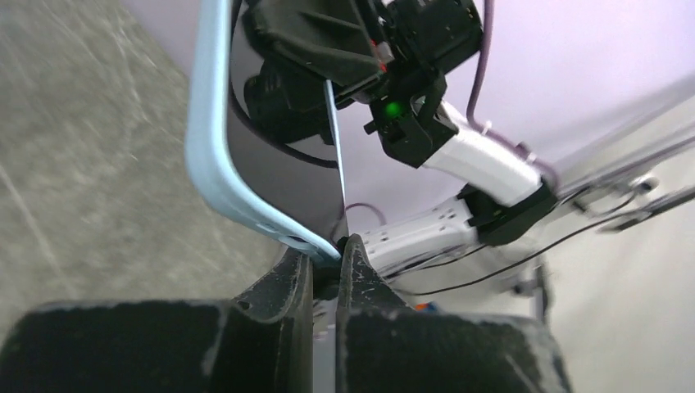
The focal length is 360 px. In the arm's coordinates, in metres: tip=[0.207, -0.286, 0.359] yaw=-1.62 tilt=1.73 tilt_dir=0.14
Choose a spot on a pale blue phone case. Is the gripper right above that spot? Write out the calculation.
Pale blue phone case: pixel (203, 138)
Spot straight below the gripper: below the picture
Error right in the picture: about -0.067 m
Error up in the picture: about -0.037 m, ignoring height (the point only appears above the landing spot because of the viewpoint)
Picture right, in the arm's axes = (cos(yaw), sin(yaw)) = (cos(-1.62), sin(-1.62)) = (-0.049, -0.999)
Picture up, in the arm's axes = (-sin(yaw), cos(yaw)) = (0.999, -0.049)
Move = error right * picture right + error up * picture up = -0.067 * (-0.049, -0.999) + (-0.037) * (0.999, -0.049) = (-0.034, 0.069) m
Goal = tip + move = (0.207, -0.286) + (-0.034, 0.069) = (0.173, -0.217) m
Length of the move = sqrt((-0.034)^2 + 0.069^2) = 0.077 m
Lined up (within 0.02 m)? 0.077 >= 0.02, so no
